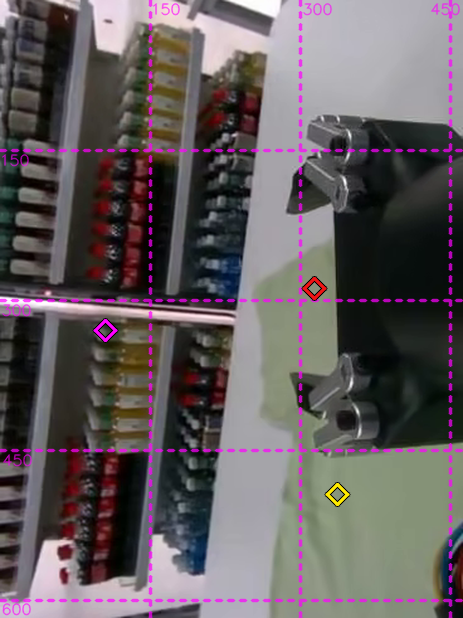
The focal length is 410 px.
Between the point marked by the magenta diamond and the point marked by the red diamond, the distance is 1.03m.
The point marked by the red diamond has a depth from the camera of 0.41m.
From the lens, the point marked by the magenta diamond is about 1.31m away.
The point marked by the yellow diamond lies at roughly 0.35m from the camera.
